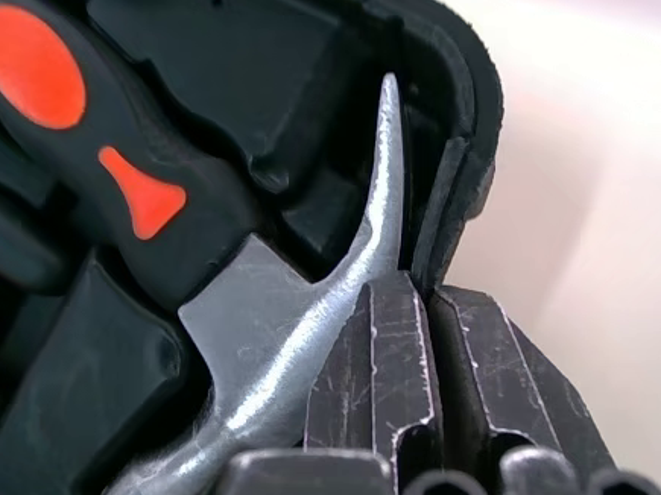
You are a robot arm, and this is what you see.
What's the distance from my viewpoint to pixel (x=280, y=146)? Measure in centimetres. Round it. 11 centimetres.
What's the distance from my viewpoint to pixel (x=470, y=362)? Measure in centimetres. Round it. 7 centimetres.
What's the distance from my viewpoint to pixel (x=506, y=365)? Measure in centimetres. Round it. 7 centimetres.
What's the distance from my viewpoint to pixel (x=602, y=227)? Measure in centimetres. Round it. 16 centimetres.
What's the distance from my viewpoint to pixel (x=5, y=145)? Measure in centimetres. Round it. 12 centimetres.
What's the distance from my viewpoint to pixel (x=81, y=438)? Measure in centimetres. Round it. 13 centimetres.
